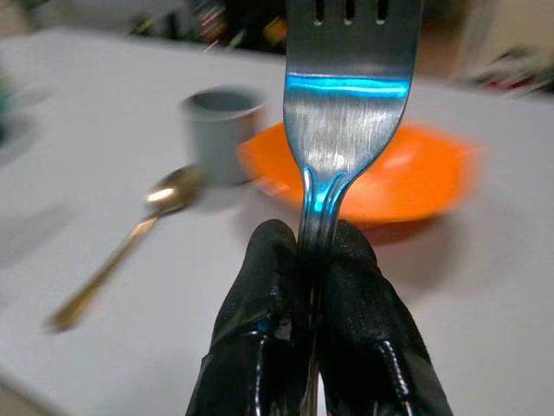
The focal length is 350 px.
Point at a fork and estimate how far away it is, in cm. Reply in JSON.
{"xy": [351, 48], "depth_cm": 9.7}
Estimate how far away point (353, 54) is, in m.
0.097
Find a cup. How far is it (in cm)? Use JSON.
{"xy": [220, 130], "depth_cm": 33.1}
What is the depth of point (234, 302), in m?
0.067
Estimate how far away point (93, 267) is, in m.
0.285
